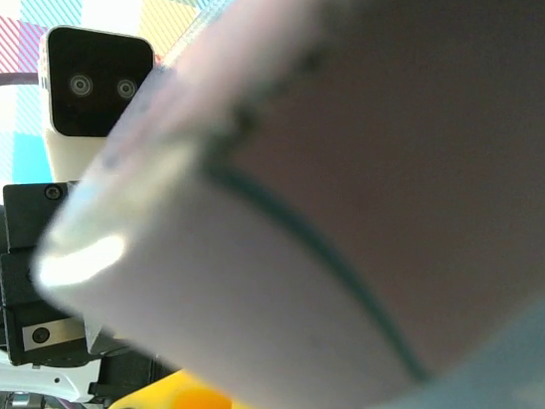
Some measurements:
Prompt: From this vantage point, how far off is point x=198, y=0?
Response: about 65.5 centimeters

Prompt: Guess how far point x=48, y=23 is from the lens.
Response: about 60.1 centimeters

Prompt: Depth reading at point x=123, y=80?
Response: about 16.1 centimeters

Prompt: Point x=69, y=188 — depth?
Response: about 14.8 centimeters

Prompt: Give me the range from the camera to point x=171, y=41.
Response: about 66.1 centimeters

